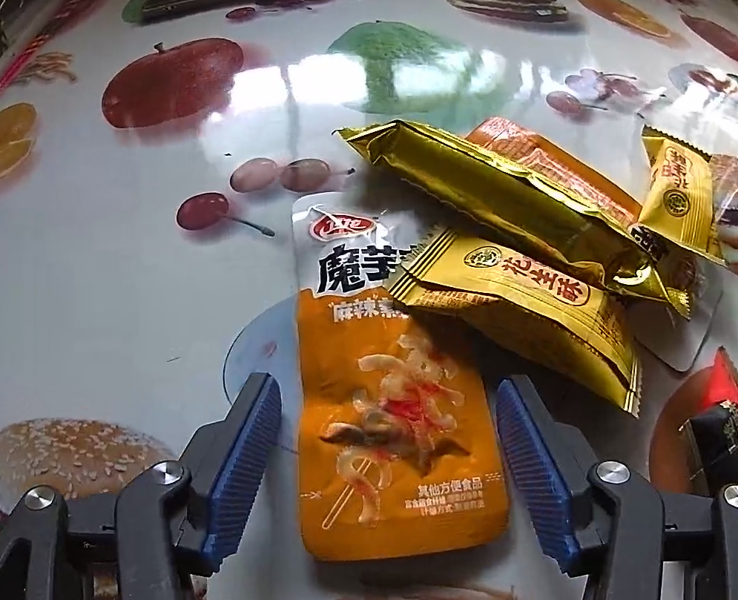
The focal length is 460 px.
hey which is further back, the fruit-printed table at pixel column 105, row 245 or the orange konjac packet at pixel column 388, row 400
the fruit-printed table

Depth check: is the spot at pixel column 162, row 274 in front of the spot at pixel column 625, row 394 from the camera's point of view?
no

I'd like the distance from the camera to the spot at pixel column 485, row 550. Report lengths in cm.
approximately 11 cm

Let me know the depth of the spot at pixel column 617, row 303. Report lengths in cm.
approximately 13 cm

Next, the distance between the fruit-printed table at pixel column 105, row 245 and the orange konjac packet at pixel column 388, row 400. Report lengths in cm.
approximately 12 cm

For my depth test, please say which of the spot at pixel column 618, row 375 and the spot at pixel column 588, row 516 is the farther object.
the spot at pixel column 618, row 375

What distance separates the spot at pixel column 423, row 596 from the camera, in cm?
approximately 10 cm

